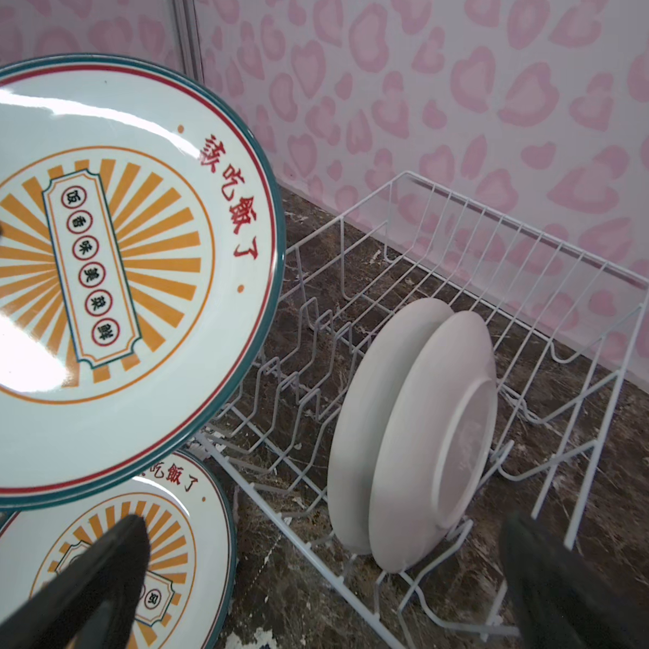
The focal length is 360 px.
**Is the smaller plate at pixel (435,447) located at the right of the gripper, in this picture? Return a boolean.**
True

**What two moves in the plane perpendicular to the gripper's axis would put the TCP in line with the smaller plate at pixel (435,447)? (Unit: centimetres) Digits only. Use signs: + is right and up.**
7, -8

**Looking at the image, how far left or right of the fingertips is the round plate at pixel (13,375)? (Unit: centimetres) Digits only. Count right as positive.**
-13

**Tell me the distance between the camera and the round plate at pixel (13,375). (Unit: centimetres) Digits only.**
16

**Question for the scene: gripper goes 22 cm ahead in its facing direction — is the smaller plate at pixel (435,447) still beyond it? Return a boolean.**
False

